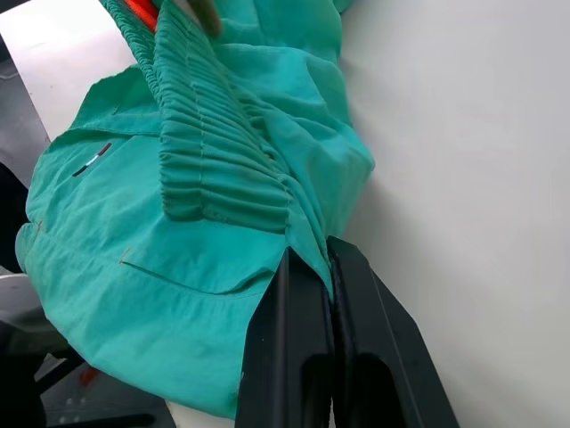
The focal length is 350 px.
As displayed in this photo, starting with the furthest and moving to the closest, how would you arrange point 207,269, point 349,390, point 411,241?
point 411,241 → point 207,269 → point 349,390

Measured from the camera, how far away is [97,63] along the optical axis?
322 mm

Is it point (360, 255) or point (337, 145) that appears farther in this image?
point (337, 145)

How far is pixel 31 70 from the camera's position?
33.3cm

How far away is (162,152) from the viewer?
100mm

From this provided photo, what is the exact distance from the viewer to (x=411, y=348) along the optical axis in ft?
0.201

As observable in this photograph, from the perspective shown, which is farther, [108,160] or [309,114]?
[108,160]

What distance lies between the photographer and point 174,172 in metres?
0.101

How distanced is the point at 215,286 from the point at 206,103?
2.35 inches

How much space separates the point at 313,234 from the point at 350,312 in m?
0.024

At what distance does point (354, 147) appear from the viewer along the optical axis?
5.08 inches

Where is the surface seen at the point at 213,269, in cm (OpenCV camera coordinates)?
(-2.1, 1.7, 10.8)

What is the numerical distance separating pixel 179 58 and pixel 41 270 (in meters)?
0.113

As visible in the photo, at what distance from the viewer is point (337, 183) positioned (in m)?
0.111

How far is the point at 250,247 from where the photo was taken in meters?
0.104

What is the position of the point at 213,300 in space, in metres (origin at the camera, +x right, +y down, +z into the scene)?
(-0.021, 0.026, 0.105)

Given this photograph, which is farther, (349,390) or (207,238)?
(207,238)

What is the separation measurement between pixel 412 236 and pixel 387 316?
0.302 ft

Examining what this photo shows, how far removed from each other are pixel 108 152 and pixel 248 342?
17.4 cm

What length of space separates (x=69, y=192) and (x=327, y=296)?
0.175m

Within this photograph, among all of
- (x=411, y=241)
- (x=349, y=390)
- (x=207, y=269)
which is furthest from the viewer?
(x=411, y=241)

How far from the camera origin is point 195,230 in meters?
0.110

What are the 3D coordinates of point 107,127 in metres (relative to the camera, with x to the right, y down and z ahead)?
(-0.104, -0.052, 0.206)
